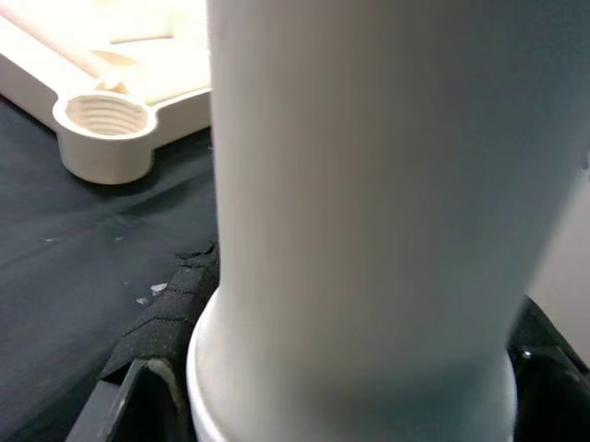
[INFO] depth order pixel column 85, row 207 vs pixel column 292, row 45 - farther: pixel column 85, row 207
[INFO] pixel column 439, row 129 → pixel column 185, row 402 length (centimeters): 6
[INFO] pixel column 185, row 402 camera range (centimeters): 6
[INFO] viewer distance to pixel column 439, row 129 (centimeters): 4
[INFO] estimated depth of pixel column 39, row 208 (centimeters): 22
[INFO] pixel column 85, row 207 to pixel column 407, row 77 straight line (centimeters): 24
